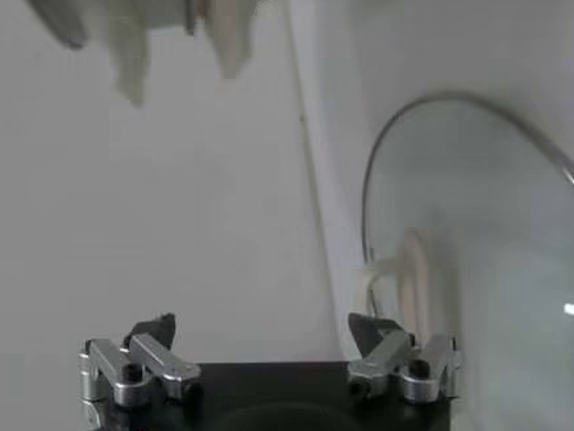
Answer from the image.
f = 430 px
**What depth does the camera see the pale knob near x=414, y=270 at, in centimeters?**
36.1 cm

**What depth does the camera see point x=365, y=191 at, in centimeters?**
43.6 cm

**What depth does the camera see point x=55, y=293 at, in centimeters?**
54.3 cm

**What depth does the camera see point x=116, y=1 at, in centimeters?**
18.2 cm

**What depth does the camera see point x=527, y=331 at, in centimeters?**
25.6 cm

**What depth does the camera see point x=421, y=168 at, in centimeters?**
32.7 cm

